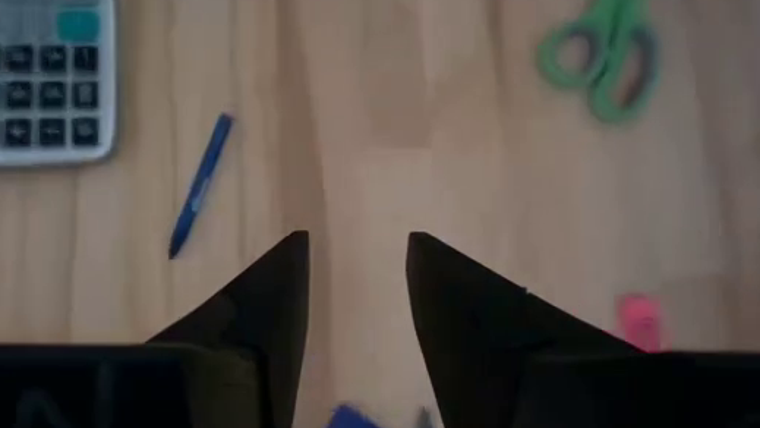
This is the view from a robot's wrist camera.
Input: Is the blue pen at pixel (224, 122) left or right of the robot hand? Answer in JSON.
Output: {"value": "left"}
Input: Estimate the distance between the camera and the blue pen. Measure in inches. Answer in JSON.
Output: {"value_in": 11.0}
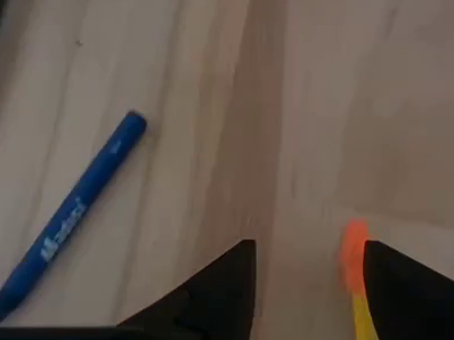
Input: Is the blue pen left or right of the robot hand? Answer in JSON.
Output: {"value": "left"}
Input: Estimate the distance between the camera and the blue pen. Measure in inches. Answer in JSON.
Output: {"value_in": 4.9}
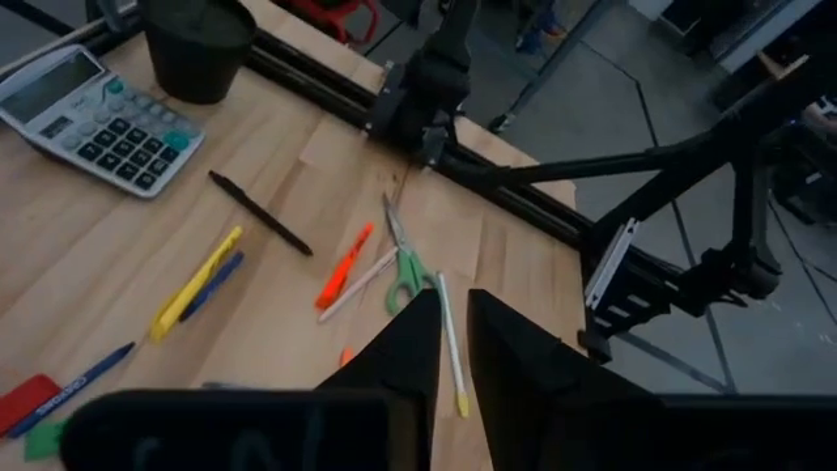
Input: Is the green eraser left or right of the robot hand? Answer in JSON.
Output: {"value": "left"}
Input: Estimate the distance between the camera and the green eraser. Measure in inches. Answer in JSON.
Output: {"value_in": 11.4}
